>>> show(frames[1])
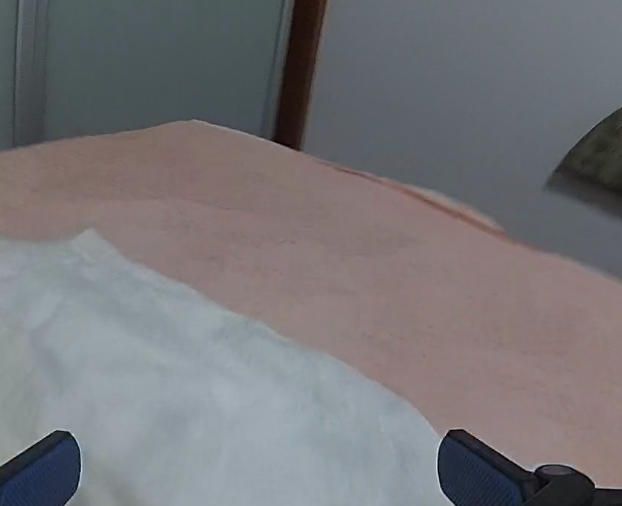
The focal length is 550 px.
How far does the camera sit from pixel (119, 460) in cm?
About 17.3 centimetres.
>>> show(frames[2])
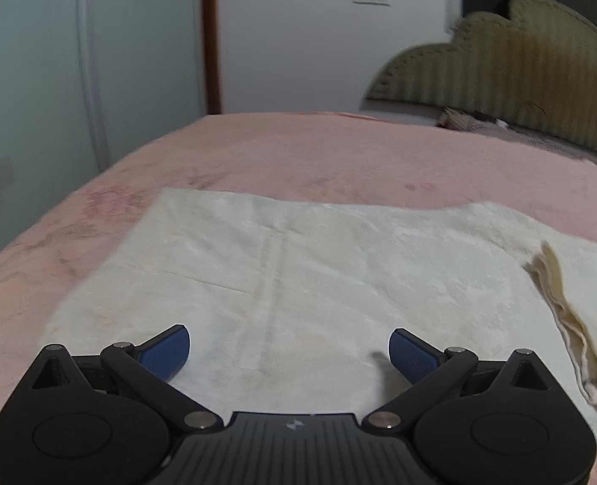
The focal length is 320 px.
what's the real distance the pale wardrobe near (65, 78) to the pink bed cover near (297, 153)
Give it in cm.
About 69.0 centimetres.
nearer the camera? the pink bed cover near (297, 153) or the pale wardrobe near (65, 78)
The pink bed cover.
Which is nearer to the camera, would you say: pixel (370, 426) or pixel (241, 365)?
Pixel (370, 426).
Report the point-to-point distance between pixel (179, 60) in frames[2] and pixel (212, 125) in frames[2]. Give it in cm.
About 91.1 centimetres.
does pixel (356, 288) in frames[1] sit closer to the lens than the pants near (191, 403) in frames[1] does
No.
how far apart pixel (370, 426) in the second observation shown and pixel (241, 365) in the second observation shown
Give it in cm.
About 9.9 centimetres.
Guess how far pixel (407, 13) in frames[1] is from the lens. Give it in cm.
About 121.2 centimetres.
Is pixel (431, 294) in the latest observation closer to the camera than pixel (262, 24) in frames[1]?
Yes.
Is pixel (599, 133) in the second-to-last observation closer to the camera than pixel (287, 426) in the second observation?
No.
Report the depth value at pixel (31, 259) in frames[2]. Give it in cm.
About 19.8 centimetres.
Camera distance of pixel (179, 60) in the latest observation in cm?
About 114.8 centimetres.
